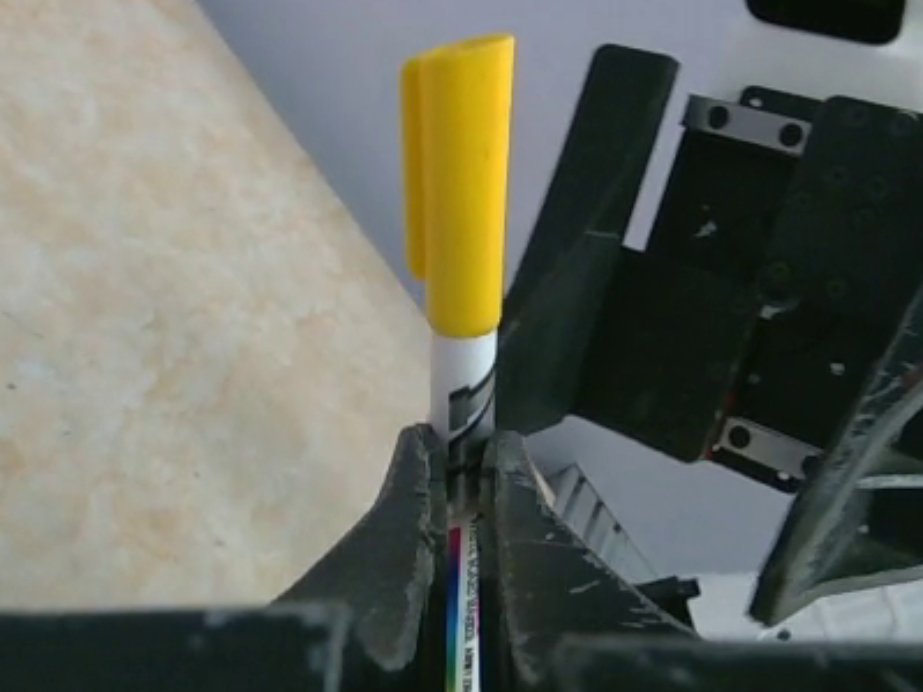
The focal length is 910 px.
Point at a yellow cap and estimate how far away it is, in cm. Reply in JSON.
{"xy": [456, 86], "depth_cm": 11.0}
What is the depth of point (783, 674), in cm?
3.3
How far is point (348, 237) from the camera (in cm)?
77.1
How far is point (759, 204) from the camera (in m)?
0.240
